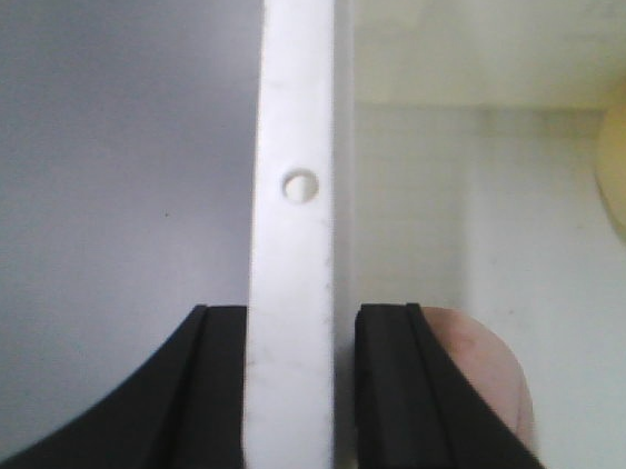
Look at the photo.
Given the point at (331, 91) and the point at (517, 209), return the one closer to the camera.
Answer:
The point at (331, 91) is closest.
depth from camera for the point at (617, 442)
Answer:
Estimated at 291 millimeters.
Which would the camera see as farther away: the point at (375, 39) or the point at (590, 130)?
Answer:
The point at (590, 130), by depth.
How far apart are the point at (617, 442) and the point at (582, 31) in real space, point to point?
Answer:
~206 millimeters
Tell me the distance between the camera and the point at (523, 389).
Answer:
228 millimeters from the camera.
